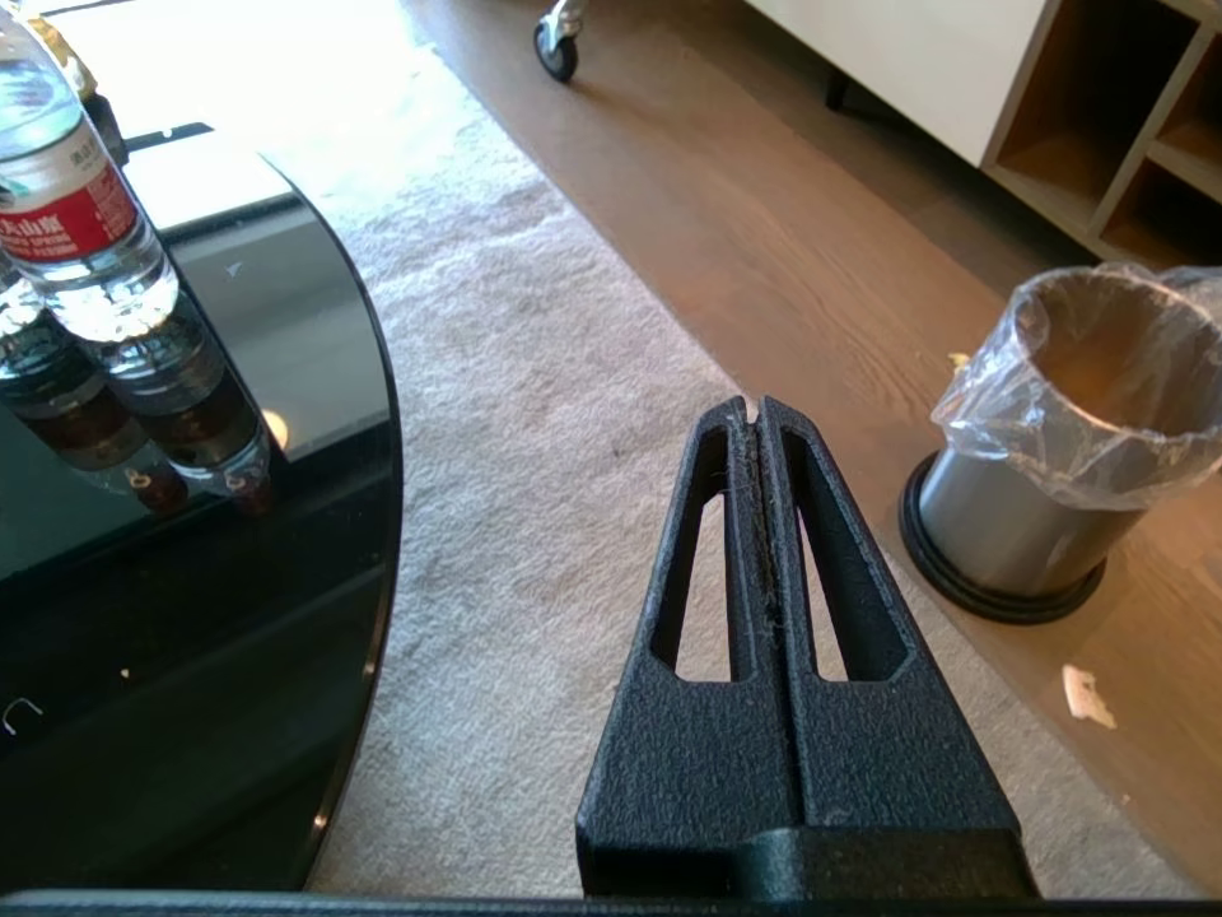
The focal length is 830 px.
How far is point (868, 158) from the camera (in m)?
1.37
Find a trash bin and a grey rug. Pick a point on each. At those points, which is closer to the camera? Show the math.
Trash bin: at (1129, 371), depth ≈ 78.9 cm
Grey rug: at (558, 383), depth ≈ 103.8 cm
Comparison: 78.9 < 103.8
Closer to the camera: trash bin
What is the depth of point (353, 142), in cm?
130.3
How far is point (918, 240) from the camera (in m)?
1.25
